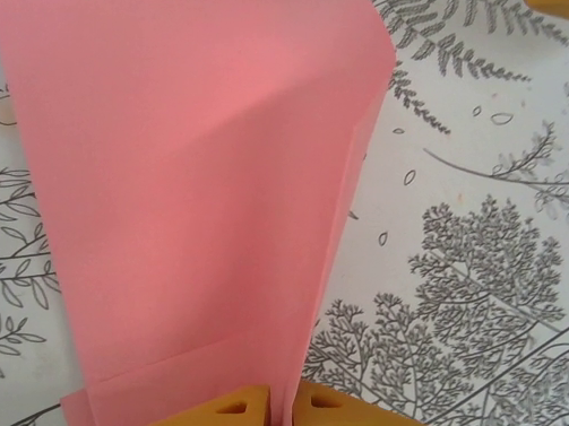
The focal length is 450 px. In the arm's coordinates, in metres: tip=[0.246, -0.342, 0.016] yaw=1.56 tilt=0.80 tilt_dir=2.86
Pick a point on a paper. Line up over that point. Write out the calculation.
Paper: pixel (196, 103)
Going straight down, the gripper lands at: (269, 403)
Gap right in the picture ~ -0.020 m
Gap up in the picture ~ 0.071 m
Picture right, in the arm's axes = (cos(yaw), sin(yaw)) = (cos(1.56), sin(1.56)) = (0.011, 1.000)
Picture up, in the arm's axes = (-sin(yaw), cos(yaw)) = (-1.000, 0.011)
Move = gap right * picture right + gap up * picture up = -0.020 * (0.011, 1.000) + 0.071 * (-1.000, 0.011) = (-0.071, -0.019) m
Target = tip + move = (0.246, -0.342) + (-0.071, -0.019) = (0.175, -0.361) m
Length of the move = sqrt((-0.071)**2 + (-0.019)**2) = 0.073 m
Lined up before moving (within 0.02 m)? 0.073 >= 0.02, so no
